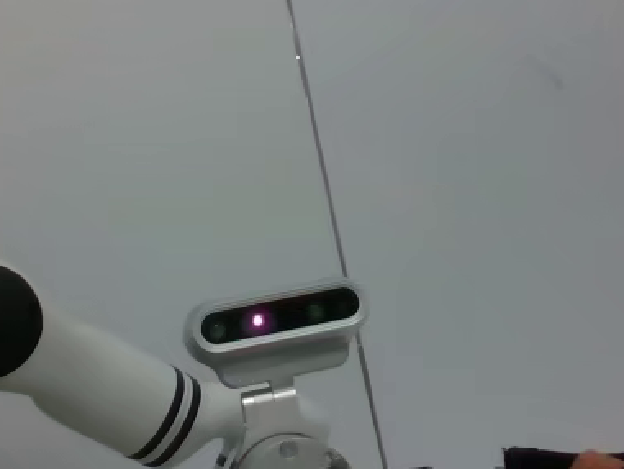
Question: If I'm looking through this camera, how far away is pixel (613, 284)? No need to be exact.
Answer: 937 mm

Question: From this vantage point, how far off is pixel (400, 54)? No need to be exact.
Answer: 918 mm

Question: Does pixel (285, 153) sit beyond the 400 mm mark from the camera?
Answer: yes

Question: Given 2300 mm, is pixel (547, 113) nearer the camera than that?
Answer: yes

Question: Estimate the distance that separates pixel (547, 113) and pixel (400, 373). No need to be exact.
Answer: 281 mm

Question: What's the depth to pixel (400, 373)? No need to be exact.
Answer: 908 mm

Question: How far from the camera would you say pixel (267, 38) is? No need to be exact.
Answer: 897 mm

